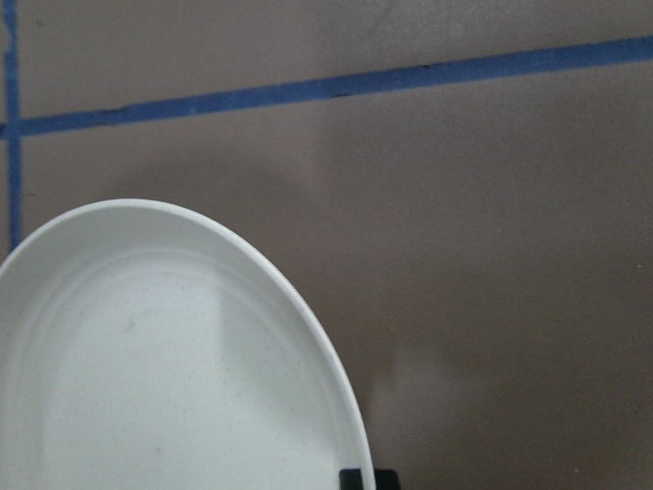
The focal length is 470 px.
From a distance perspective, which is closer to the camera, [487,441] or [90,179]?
[487,441]

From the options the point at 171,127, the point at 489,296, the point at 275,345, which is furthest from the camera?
the point at 171,127

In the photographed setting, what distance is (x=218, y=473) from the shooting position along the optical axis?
0.612 ft

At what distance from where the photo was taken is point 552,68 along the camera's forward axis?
20.4cm

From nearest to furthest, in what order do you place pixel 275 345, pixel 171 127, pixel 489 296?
1. pixel 275 345
2. pixel 489 296
3. pixel 171 127

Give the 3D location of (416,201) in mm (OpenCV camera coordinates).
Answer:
(41, -19, 219)

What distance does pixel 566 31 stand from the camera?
7.93 inches

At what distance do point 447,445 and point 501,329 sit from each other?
0.06 meters

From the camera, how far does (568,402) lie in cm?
19.7

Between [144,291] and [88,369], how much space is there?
1.90 inches

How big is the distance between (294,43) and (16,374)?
20.6cm

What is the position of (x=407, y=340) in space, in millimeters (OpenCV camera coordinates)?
(37, 45, 217)

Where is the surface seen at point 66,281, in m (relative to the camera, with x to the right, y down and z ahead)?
(-0.115, 0.017, 0.208)

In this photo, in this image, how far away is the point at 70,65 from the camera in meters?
0.28

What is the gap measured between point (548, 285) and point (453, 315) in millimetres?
42

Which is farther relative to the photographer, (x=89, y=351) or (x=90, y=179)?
(x=90, y=179)

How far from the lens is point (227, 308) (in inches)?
7.64

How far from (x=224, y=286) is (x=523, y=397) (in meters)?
0.14

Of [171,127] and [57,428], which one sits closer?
[57,428]

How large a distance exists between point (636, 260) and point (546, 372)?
5.9 centimetres

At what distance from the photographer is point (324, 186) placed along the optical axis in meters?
0.23

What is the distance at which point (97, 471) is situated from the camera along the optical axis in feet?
0.70

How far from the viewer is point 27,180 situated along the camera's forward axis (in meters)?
0.29
